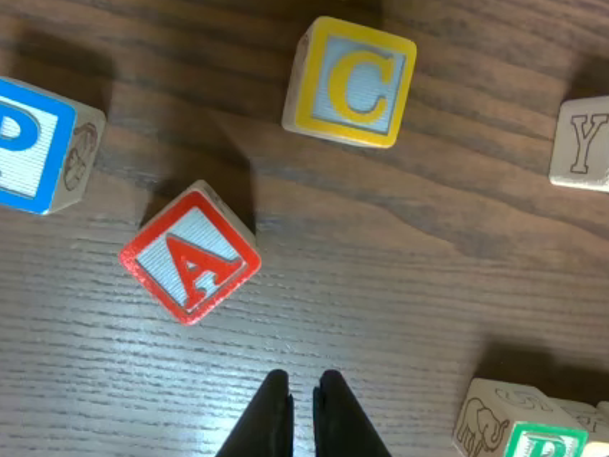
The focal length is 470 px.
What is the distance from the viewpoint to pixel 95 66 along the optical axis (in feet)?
0.469

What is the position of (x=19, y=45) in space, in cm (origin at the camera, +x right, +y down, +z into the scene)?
(-8.6, -5.5, 13.9)

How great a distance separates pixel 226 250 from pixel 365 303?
0.065 meters

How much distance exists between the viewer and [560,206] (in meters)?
0.177

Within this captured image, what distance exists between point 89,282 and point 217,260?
0.055 meters

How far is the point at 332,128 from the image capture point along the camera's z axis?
128 mm

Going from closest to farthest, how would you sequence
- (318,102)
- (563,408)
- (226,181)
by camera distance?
(318,102) < (226,181) < (563,408)

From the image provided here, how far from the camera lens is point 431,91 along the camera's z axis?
16.1 centimetres

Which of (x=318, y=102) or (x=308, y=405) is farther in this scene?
(x=308, y=405)

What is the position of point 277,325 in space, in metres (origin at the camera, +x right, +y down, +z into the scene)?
(-0.010, 0.035, 0.168)

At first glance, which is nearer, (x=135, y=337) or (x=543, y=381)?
(x=135, y=337)

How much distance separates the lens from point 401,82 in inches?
5.08

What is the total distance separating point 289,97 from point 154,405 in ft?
0.386

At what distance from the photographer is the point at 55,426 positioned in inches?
6.37

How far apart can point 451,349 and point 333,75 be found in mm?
116

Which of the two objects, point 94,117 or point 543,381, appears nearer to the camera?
point 94,117

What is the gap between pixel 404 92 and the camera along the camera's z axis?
130 mm

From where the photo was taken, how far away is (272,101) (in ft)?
0.503

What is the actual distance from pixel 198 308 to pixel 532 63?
141 mm

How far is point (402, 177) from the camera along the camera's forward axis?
0.543 ft

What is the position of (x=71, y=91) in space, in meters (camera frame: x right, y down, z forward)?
(-0.072, -0.043, 0.143)

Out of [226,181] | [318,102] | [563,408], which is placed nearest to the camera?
[318,102]

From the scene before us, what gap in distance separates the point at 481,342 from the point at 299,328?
73 mm
